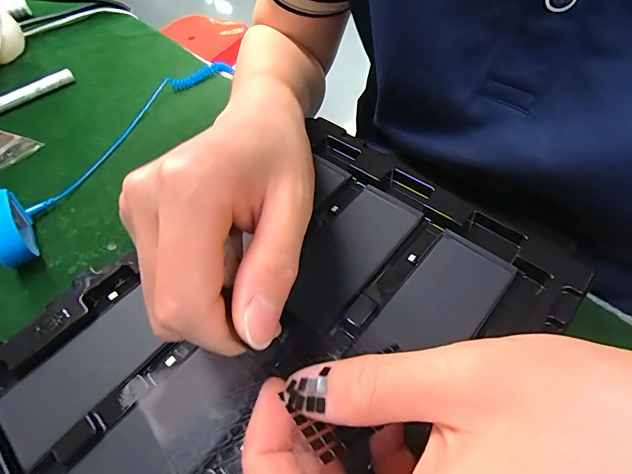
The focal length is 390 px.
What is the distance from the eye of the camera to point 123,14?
0.577 metres

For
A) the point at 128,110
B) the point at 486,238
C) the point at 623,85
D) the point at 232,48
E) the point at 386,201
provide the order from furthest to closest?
the point at 232,48
the point at 128,110
the point at 386,201
the point at 486,238
the point at 623,85

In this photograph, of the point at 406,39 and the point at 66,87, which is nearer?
the point at 406,39

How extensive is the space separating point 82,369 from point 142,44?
0.452 m

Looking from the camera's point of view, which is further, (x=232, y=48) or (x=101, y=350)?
(x=232, y=48)

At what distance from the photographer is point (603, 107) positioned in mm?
166

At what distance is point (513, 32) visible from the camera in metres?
0.175

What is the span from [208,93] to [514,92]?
1.103ft

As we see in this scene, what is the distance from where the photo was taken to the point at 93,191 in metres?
0.351

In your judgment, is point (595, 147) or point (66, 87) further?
point (66, 87)

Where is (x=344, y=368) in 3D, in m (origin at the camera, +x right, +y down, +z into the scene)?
(0.009, 0.042, 0.128)

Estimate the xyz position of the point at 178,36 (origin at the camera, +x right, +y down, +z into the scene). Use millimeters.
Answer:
(-401, -586, 1093)

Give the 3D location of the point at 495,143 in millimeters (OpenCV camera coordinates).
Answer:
(97, -51, 206)

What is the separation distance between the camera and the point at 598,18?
0.155 metres

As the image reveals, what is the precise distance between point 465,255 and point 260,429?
0.496ft

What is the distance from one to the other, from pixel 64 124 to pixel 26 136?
3.6cm

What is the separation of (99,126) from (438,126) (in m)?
0.354

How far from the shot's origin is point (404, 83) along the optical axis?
221mm

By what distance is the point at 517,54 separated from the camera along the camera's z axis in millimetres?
180

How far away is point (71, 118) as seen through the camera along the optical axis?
16.14 inches

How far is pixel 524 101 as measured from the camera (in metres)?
0.190

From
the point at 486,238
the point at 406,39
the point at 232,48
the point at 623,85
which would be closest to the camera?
the point at 623,85

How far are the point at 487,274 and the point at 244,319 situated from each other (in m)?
0.147
